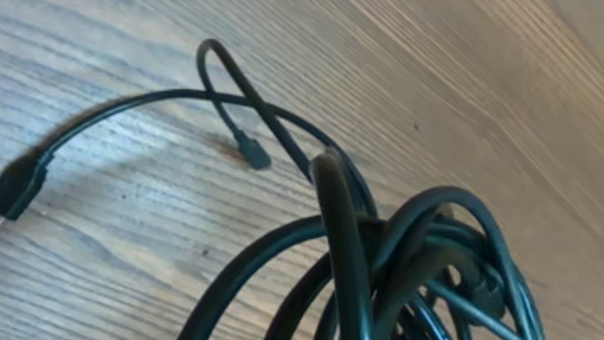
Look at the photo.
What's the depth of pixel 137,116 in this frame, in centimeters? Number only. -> 31.4
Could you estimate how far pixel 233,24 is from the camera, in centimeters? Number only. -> 34.7
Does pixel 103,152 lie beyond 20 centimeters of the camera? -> yes
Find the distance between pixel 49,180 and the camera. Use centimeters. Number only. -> 28.9
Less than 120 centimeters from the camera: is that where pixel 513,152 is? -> yes
